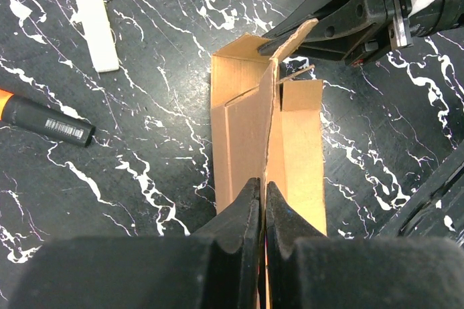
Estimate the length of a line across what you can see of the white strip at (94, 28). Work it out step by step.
Real size ≈ 2.4 cm
Edge pixels: (84, 31), (109, 25)
Apparent size = sqrt((109 - 84)^2 + (31 - 25)^2) = 26 px
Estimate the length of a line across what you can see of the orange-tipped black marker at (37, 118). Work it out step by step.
Real size ≈ 2.5 cm
Edge pixels: (33, 131), (42, 105)
Apparent size = sqrt((42 - 33)^2 + (131 - 105)^2) = 28 px
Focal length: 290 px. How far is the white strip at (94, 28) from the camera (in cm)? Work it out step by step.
Depth = focal length * real size / apparent size = 290 * 2.4 / 26 = 26.8 cm
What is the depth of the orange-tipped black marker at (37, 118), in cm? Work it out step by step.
Depth = focal length * real size / apparent size = 290 * 2.5 / 28 = 25.9 cm
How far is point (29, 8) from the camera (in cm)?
27.8
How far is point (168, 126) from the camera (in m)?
0.31
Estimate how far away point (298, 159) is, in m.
0.31
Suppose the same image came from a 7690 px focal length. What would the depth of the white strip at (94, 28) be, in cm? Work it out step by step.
Depth = focal length * real size / apparent size = 7690 * 2.4 / 26 = 709.8 cm
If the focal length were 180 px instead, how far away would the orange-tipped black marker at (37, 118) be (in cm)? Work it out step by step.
Depth = focal length * real size / apparent size = 180 * 2.5 / 28 = 16.1 cm
